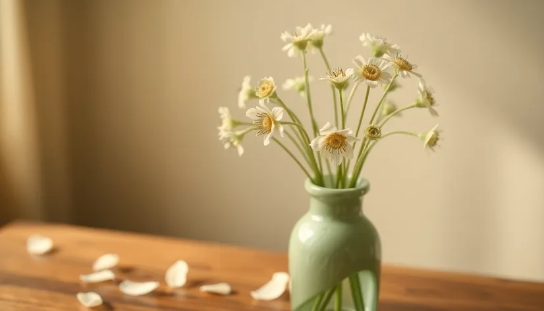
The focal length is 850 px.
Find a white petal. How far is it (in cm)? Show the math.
Position in the image: (137, 287)
Edge pixels: (119, 288), (158, 286)
Span in the image = √((158 - 119)² + (288 - 286)²) = 39 px
Real span ≈ 3.8 cm
Depth = focal length × real span / span in the image = 850 × 3.8 / 39 = 82.8 cm
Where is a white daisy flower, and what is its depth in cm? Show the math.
Position in the image: (334, 143)
Edge pixels: (313, 138), (352, 149)
Span in the image = √((352 - 313)² + (149 - 138)²) = 41 px
Real span ≈ 3.1 cm
Depth = focal length × real span / span in the image = 850 × 3.1 / 41 = 64.3 cm
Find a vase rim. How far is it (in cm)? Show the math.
Position in the image: (336, 192)
Edge pixels: (305, 189), (369, 188)
Span in the image = √((369 - 305)² + (189 - 188)²) = 64 px
Real span ≈ 5.5 cm
Depth = focal length × real span / span in the image = 850 × 5.5 / 64 = 73.0 cm
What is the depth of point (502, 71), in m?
0.978
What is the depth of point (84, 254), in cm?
90.1
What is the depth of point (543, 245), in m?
1.019
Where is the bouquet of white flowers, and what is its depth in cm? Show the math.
Position in the image: (336, 132)
Edge pixels: (220, 134), (429, 89)
Span in the image = √((429 - 220)² + (134 - 89)²) = 214 px
Real span ≈ 17.7 cm
Depth = focal length × real span / span in the image = 850 × 17.7 / 214 = 70.3 cm
